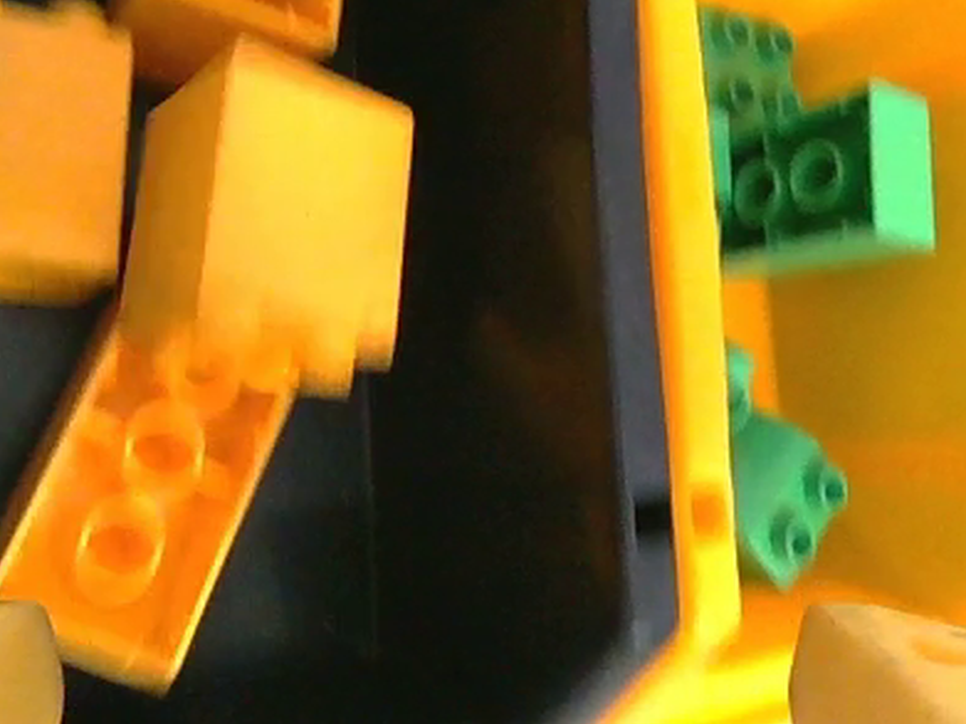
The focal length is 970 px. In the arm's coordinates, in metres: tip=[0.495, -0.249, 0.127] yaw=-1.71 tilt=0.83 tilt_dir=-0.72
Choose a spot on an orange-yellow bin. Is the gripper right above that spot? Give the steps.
Orange-yellow bin: pixel (945, 374)
Spot straight below the gripper: (218, 604)
Offset right in the picture ≈ 0.164 m
Offset up in the picture ≈ 0.042 m
Picture right, in the arm's axes = (cos(yaw), sin(yaw)) = (cos(-1.71), sin(-1.71)) = (-0.139, -0.990)
Picture up, in the arm's axes = (-sin(yaw), cos(yaw)) = (0.990, -0.139)
Move = offset right * picture right + offset up * picture up = 0.164 * (-0.139, -0.990) + 0.042 * (0.990, -0.139) = (0.019, -0.168) m
New position = tip + move = (0.495, -0.249) + (0.019, -0.168) = (0.514, -0.417) m
Distance to move = sqrt(0.019^2 + (-0.168)^2) = 0.169 m
Lined up (within 0.02 m)? 0.169 >= 0.02, so no
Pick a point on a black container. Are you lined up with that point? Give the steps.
Black container: pixel (445, 584)
Spot straight below the gripper: (218, 604)
Offset right in the picture ≈ 0.044 m
Offset up in the picture ≈ 0.000 m
Picture right, in the arm's axes = (cos(yaw), sin(yaw)) = (cos(-1.71), sin(-1.71)) = (-0.139, -0.990)
Picture up, in the arm's axes = (-sin(yaw), cos(yaw)) = (0.990, -0.139)
Move = offset right * picture right + offset up * picture up = 0.044 * (-0.139, -0.990) + 0.000 * (0.990, -0.139) = (-0.006, -0.044) m
New position = tip + move = (0.495, -0.249) + (-0.006, -0.044) = (0.489, -0.293) m
Distance to move = sqrt((-0.006)^2 + (-0.044)^2) = 0.044 m
Lined up (within 0.02 m)? 0.044 >= 0.02, so no
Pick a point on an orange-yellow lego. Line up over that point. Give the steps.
Orange-yellow lego: pixel (275, 166)
Spot straight below the gripper: (218, 604)
Offset right in the picture ≈ -0.001 m
Offset up in the picture ≈ 0.063 m
Picture right, in the arm's axes = (cos(yaw), sin(yaw)) = (cos(-1.71), sin(-1.71)) = (-0.139, -0.990)
Picture up, in the arm's axes = (-sin(yaw), cos(yaw)) = (0.990, -0.139)
Move = offset right * picture right + offset up * picture up = -0.001 * (-0.139, -0.990) + 0.063 * (0.990, -0.139) = (0.063, -0.008) m
New position = tip + move = (0.495, -0.249) + (0.063, -0.008) = (0.558, -0.257) m
Distance to move = sqrt(0.063^2 + (-0.008)^2) = 0.064 m
Lined up already (within 0.02 m)? 0.064 >= 0.02, so no
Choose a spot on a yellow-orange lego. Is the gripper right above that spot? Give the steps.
Yellow-orange lego: pixel (6, 184)
Spot straight below the gripper: (218, 604)
Offset right in the picture ≈ -0.034 m
Offset up in the picture ≈ 0.060 m
Picture right, in the arm's axes = (cos(yaw), sin(yaw)) = (cos(-1.71), sin(-1.71)) = (-0.139, -0.990)
Picture up, in the arm's axes = (-sin(yaw), cos(yaw)) = (0.990, -0.139)
Move = offset right * picture right + offset up * picture up = -0.034 * (-0.139, -0.990) + 0.060 * (0.990, -0.139) = (0.064, 0.025) m
New position = tip + move = (0.495, -0.249) + (0.064, 0.025) = (0.559, -0.224) m
Distance to move = sqrt(0.064^2 + 0.025^2) = 0.069 m
Lined up (within 0.02 m)? 0.069 >= 0.02, so no
